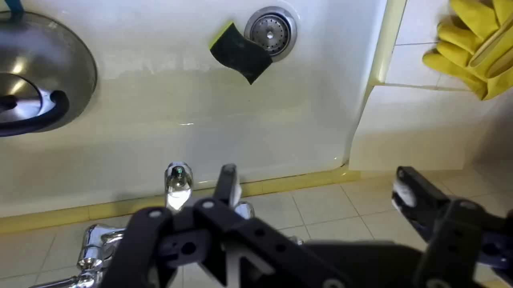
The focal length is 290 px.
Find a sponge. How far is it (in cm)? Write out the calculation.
Location: (237, 52)
Opposite edges: (218, 35), (261, 72)
Span in pixels = √((261 − 218)² + (72 − 35)²) = 57 px
Physical span ≈ 11.3 cm
Depth = focal length × physical span ÷ span in pixels = 290 × 11.3 ÷ 57 = 57.5 cm
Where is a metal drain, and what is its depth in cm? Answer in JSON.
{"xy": [271, 31], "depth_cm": 60.2}
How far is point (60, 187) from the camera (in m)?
0.551
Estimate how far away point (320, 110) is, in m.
0.689
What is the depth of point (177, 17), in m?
0.541
